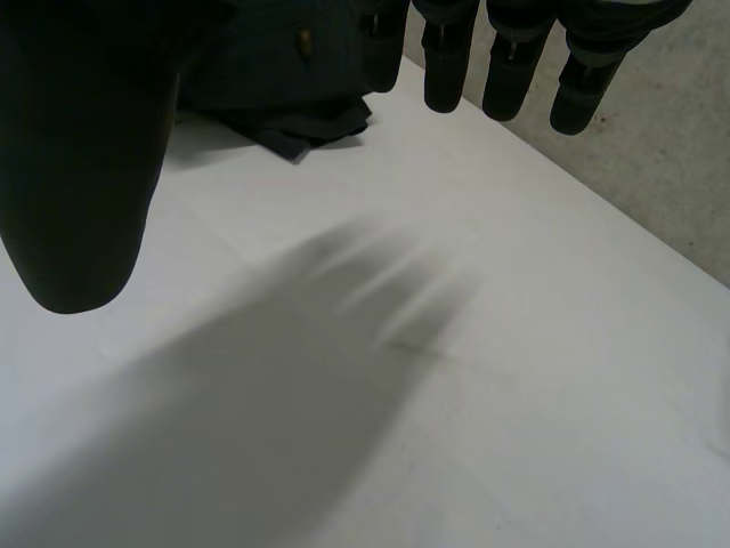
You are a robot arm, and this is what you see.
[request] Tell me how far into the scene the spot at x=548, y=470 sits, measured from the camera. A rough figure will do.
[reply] 0.21m
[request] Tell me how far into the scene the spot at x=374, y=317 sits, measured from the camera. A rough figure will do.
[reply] 0.23m
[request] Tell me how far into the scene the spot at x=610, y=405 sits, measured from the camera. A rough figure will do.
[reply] 0.26m
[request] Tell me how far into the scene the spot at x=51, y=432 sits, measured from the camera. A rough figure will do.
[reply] 0.14m
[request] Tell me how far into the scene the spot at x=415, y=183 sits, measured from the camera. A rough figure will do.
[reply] 0.36m
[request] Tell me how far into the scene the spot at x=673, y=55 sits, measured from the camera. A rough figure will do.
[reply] 0.52m
